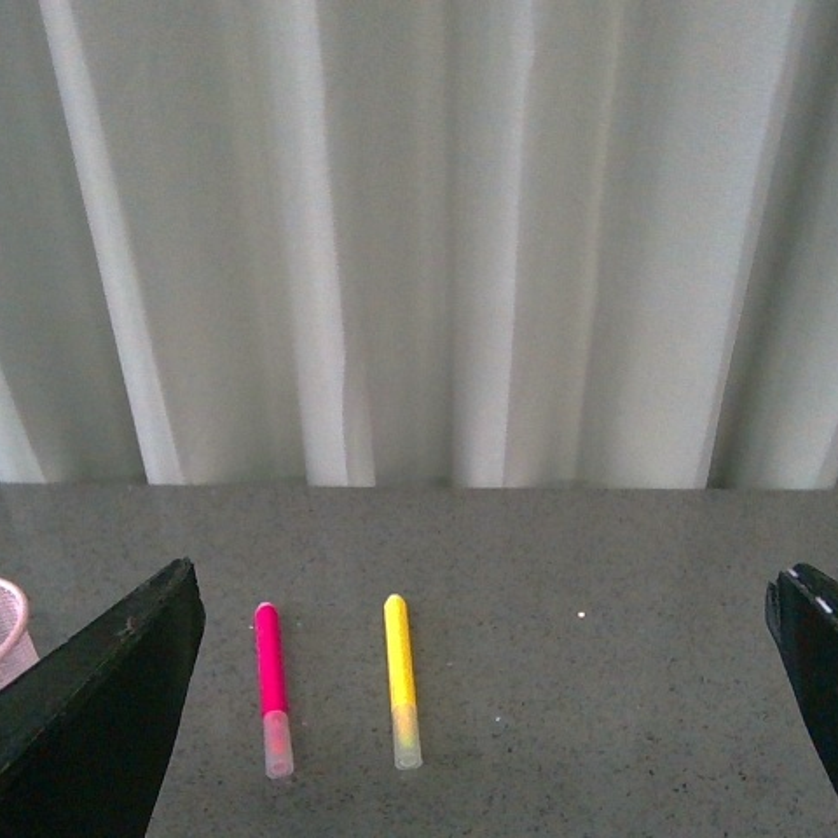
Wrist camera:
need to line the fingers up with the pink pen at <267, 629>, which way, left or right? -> left
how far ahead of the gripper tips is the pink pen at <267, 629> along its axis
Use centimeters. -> 26.6
